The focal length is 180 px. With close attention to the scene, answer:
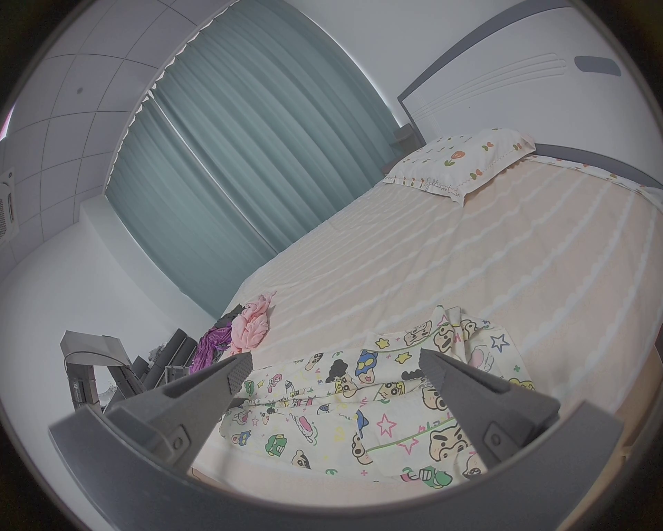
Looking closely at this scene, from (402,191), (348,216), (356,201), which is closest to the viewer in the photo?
(402,191)

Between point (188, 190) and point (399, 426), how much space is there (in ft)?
7.615

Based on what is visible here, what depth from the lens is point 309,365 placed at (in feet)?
1.118

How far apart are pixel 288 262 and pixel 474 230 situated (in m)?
1.011

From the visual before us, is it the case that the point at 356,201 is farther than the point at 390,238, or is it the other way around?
the point at 356,201

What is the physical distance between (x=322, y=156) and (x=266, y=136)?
0.548 m

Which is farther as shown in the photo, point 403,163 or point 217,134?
point 217,134

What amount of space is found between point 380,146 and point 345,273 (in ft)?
4.835

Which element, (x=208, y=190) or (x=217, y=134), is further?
(x=208, y=190)

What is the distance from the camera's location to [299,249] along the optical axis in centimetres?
122.0

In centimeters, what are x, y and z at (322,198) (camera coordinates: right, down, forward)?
(-8.3, -63.7, 162.2)

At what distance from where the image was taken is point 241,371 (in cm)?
7.9

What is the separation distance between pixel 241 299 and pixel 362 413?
1.218 metres

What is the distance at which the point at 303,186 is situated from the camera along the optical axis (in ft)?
5.136

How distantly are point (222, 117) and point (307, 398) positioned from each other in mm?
2087

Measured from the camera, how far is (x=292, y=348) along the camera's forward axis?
0.446 meters

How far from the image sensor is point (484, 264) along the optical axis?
0.875 ft

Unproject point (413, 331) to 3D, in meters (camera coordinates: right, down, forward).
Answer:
(0.132, 0.105, 0.264)

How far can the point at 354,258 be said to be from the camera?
0.616 metres

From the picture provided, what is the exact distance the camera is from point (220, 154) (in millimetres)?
1368

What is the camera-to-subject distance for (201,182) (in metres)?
1.480

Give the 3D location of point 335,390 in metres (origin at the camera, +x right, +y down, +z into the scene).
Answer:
(0.007, 0.208, 0.263)

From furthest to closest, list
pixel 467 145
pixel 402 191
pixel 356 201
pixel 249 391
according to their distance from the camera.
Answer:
pixel 356 201
pixel 402 191
pixel 467 145
pixel 249 391
